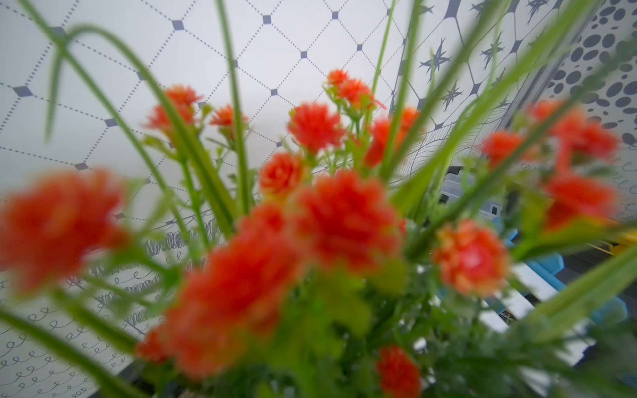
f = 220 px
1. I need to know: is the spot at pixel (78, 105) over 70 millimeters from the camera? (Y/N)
Y.
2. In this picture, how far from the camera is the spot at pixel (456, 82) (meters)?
0.363 meters.
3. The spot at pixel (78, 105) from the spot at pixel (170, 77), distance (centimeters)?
6.5 centimeters.
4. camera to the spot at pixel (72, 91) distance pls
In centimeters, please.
15.7 centimeters.
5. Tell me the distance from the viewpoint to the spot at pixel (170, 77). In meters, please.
0.180 meters.
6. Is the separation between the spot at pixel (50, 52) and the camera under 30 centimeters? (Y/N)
Y.
